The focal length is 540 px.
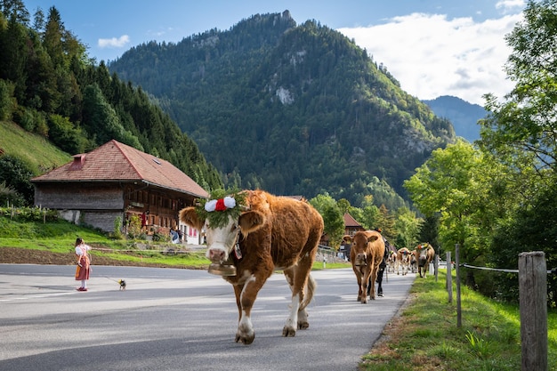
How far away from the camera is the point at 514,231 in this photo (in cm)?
2317

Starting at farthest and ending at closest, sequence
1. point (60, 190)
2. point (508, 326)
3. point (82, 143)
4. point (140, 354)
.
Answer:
point (82, 143), point (60, 190), point (508, 326), point (140, 354)

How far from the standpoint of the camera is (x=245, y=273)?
23.5ft

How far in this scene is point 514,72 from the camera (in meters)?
28.1

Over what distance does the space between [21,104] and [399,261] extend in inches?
2024

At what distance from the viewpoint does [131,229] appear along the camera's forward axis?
45.1 m

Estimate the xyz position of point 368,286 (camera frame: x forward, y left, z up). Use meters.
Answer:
(16.95, -2.82, -3.14)

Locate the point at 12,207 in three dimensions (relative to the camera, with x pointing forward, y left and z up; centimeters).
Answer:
(4053, 1982, -166)

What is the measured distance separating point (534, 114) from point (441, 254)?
3933 centimetres

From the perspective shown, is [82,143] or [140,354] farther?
[82,143]

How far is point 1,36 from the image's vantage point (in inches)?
2783

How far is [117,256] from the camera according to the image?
107 ft

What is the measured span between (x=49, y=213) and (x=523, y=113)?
34.2m

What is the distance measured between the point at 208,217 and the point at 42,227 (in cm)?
3577

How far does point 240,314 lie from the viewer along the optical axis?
721 cm

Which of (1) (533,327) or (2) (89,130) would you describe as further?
(2) (89,130)

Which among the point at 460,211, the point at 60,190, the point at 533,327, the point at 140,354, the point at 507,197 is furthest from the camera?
the point at 60,190

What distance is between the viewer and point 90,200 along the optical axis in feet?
158

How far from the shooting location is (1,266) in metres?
24.0

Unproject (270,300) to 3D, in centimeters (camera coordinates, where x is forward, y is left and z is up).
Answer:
(1449, 23, -306)

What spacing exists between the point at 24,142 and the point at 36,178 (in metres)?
14.8

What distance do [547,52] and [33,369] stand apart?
2774 cm

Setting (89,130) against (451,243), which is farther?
(89,130)
